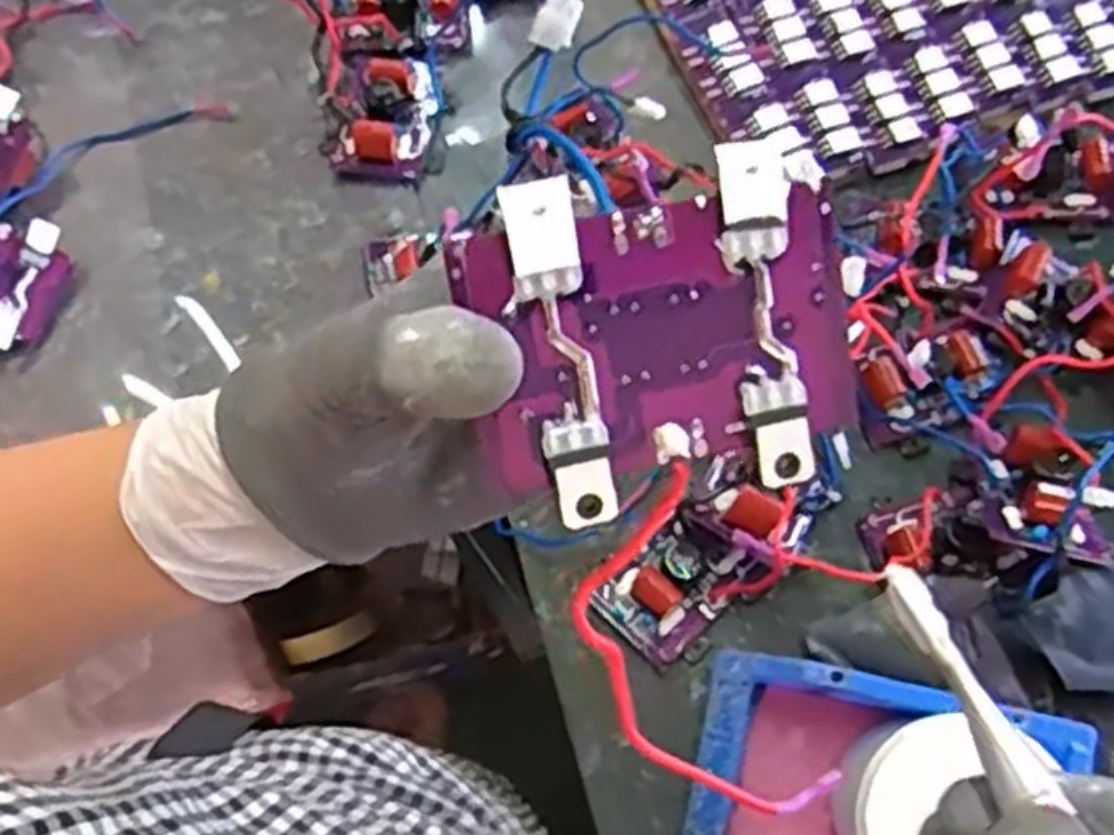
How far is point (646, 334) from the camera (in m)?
0.26
